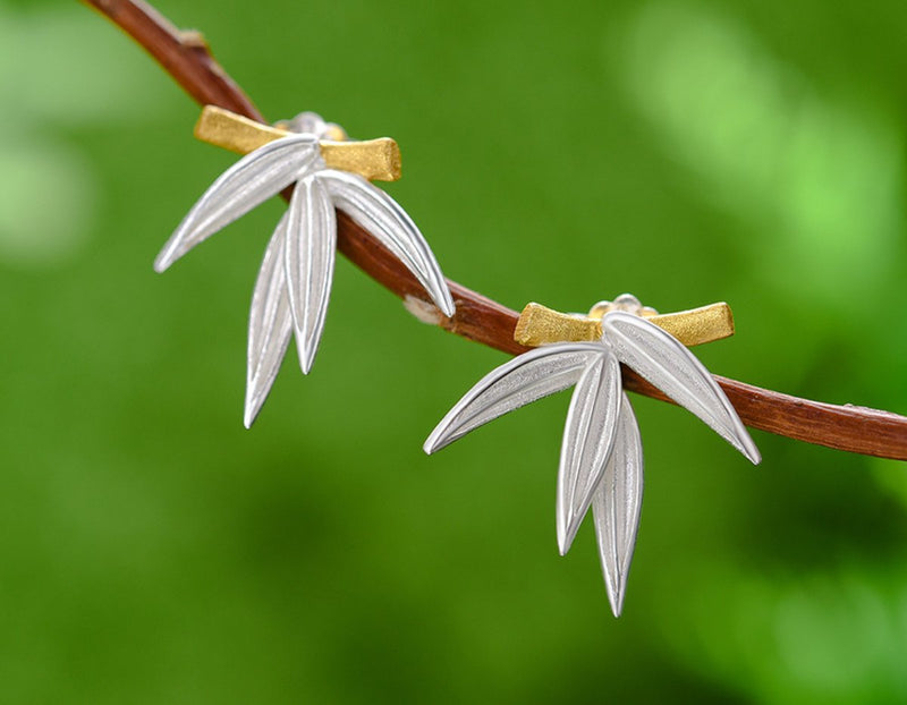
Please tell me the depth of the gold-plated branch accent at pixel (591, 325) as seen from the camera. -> That's 0.116 m.
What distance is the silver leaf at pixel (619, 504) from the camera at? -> Around 0.117 m.
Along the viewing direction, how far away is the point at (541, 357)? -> It's about 0.113 m away.
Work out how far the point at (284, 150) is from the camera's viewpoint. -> The depth is 0.120 m.
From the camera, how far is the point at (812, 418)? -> That's 0.113 m.
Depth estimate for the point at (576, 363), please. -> Roughly 0.114 m.
